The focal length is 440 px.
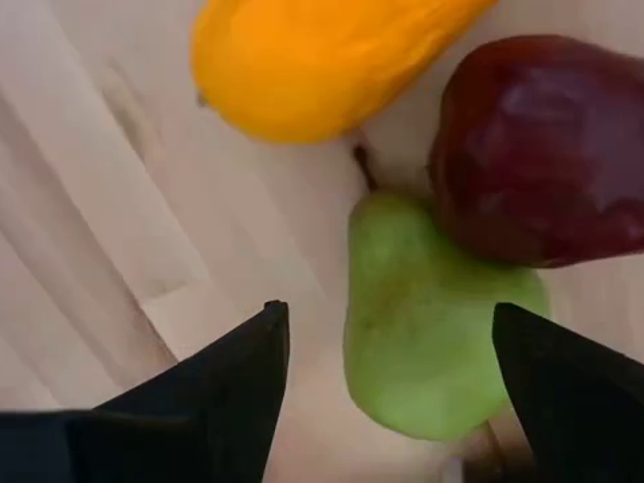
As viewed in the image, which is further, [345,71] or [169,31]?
[169,31]

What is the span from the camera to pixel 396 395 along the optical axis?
0.439 feet

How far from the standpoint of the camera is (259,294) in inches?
8.23

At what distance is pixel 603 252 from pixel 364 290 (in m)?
0.07

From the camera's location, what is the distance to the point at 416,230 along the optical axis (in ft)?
0.47

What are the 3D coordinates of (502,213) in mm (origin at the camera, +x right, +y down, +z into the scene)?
(50, -8, 116)

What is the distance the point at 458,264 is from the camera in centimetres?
13.5

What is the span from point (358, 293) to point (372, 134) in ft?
0.21

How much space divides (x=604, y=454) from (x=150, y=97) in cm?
18.9

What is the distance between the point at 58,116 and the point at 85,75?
23 millimetres

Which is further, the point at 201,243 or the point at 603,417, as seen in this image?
the point at 201,243

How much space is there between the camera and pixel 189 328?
0.23 m

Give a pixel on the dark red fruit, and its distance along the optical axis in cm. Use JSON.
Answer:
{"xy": [585, 145], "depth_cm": 10.3}

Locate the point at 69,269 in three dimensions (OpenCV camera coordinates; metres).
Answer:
(-0.126, 0.014, 0.227)

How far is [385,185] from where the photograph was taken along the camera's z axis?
0.18m

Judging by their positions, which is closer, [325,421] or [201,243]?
[201,243]

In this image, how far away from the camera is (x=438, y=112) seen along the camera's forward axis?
162mm

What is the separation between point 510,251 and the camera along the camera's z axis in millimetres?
123
